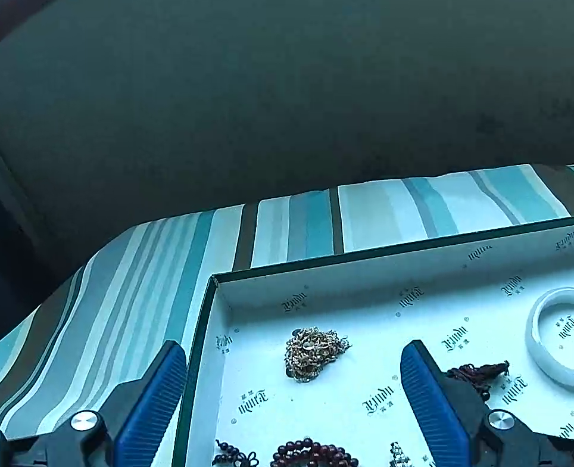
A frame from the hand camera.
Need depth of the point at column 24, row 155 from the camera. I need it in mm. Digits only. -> 584
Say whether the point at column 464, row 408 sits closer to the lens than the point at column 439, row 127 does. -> Yep
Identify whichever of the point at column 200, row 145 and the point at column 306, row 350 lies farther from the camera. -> point at column 200, row 145
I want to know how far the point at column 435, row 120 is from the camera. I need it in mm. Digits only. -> 552
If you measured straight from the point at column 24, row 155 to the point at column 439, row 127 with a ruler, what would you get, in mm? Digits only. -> 778
